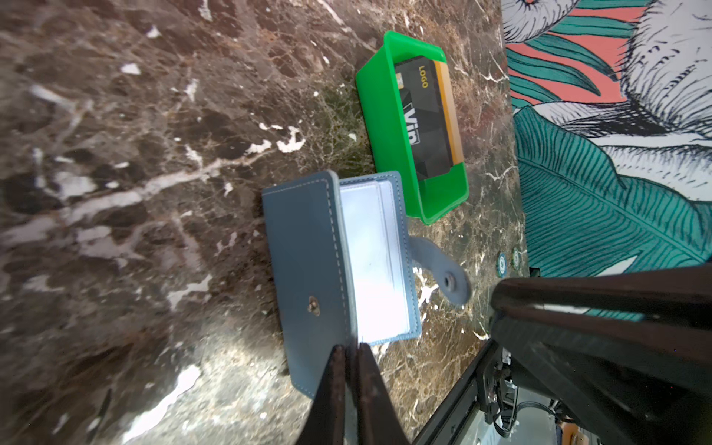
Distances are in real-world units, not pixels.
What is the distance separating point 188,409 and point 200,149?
0.376 ft

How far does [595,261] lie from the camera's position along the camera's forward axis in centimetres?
52.7

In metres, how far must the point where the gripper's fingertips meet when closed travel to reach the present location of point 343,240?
0.042

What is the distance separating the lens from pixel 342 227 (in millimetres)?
94

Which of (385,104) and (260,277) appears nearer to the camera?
(260,277)

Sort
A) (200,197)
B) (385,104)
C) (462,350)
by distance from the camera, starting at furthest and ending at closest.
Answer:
1. (462,350)
2. (385,104)
3. (200,197)

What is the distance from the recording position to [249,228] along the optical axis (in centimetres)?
13.9

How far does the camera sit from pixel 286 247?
12.5cm

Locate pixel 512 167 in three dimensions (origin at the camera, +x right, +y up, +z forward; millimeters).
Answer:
(331, 90, 504)

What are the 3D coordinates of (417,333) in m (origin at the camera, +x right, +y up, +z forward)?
(0.044, -0.072, 0.162)

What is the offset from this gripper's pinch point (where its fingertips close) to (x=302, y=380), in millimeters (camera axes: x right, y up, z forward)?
(-24, -32, 39)

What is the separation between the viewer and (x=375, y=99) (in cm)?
18.9

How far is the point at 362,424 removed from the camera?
0.062m

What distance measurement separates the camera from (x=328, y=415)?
0.205 ft

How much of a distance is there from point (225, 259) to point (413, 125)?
0.163m

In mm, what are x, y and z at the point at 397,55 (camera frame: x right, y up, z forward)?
(38, 116, 193)

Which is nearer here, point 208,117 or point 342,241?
point 342,241

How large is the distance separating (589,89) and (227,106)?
68.7 cm

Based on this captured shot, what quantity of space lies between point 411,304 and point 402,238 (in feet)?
0.133

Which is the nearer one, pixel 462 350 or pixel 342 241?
pixel 342 241

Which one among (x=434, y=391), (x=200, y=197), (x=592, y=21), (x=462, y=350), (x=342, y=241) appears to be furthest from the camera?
(x=592, y=21)

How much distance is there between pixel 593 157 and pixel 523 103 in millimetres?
180

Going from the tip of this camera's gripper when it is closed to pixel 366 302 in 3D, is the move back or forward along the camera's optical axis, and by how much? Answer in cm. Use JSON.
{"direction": "forward", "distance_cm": 5.3}

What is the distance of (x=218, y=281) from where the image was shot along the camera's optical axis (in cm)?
12.6

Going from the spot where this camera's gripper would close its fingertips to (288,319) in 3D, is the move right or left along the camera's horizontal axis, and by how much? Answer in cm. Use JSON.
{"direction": "left", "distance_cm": 3.2}

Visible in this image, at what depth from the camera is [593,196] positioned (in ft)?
1.691

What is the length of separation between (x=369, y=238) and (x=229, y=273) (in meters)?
0.078
